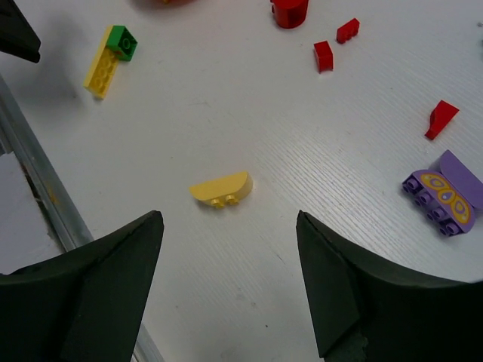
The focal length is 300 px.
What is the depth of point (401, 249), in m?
0.27
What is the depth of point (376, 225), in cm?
28.4
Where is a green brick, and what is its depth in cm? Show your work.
Location: (121, 41)
Endpoints: (109, 37), (135, 48)
Apparent size = sqrt((135 - 109)**2 + (48 - 37)**2) = 28 px
Physical size ~ 3.7 cm
Distance = focal length * physical size / apparent size = 300 * 3.7 / 28 = 39.6 cm
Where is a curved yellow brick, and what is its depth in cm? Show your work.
Location: (220, 191)
Endpoints: (197, 199), (252, 184)
Apparent size = sqrt((252 - 197)**2 + (199 - 184)**2) = 57 px
Physical size ~ 5.8 cm
Distance = focal length * physical size / apparent size = 300 * 5.8 / 57 = 30.5 cm
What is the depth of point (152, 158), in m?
0.36
